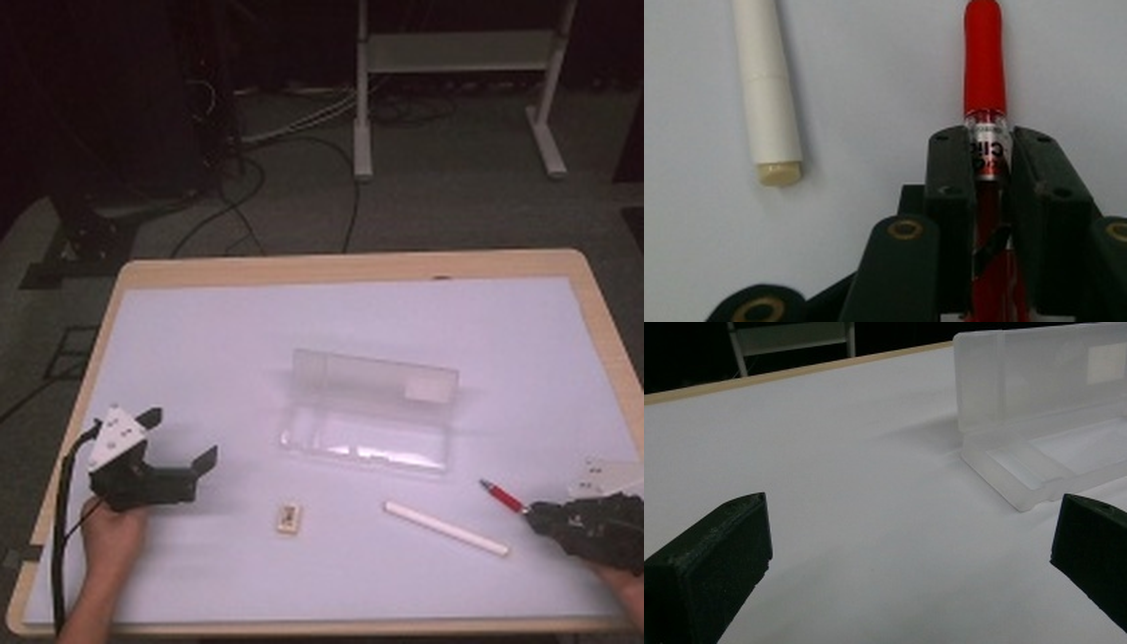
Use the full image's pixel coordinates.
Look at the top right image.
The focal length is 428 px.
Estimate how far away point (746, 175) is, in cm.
11.9
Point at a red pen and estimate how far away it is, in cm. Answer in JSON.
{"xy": [982, 41], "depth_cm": 11.0}
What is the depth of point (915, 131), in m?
0.123
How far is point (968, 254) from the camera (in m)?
0.072
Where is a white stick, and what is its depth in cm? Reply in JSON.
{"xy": [759, 41], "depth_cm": 12.9}
